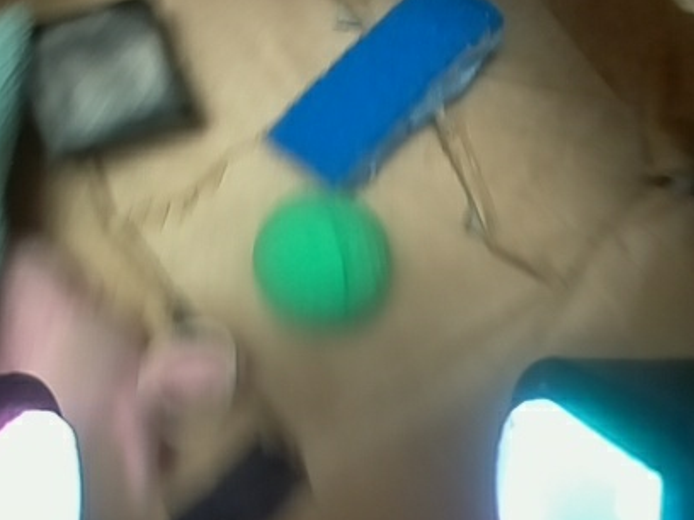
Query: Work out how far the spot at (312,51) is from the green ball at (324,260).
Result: 0.067 m
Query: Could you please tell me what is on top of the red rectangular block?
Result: The rectangular block is blue, with nothing on top.
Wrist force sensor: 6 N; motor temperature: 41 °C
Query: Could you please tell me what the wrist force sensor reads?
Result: The wrist force sensor reads 6 N.
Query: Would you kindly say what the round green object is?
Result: A ball.
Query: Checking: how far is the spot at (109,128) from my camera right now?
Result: 0.161 m
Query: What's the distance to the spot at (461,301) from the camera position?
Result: 0.174 m
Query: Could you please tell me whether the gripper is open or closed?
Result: The gripper is open, with its two fingers apart.
